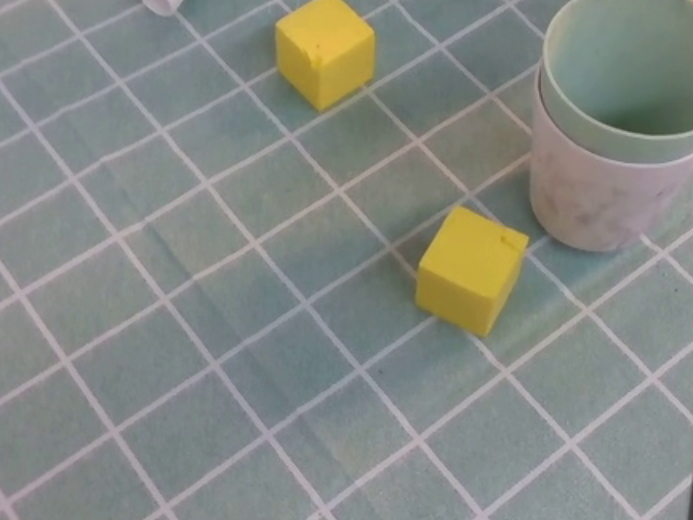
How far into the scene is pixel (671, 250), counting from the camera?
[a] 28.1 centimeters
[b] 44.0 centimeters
b
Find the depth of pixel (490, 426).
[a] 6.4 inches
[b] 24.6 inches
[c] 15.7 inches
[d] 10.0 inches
c
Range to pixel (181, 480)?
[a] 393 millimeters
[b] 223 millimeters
a
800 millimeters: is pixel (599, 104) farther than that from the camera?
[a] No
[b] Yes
a
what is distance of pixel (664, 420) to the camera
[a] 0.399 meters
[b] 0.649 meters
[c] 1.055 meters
a
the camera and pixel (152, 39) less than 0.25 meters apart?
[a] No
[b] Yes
a
